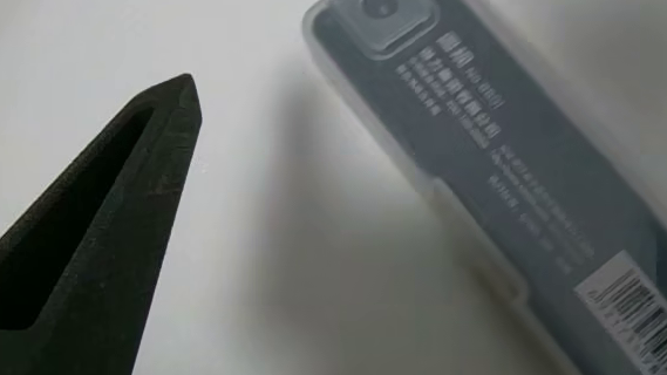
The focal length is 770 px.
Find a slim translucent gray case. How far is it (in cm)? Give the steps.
Pixel: (605, 283)
Endpoints: (490, 265), (611, 163)
Size in the image = √((611 - 490)² + (265 - 163)²) = 158 px
Real size ≈ 3.1 cm
Depth = focal length · real size / size in the image = 770 · 3.1 / 158 = 15.1 cm
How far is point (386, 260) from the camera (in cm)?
17.3
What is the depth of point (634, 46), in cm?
19.4
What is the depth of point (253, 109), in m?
0.180
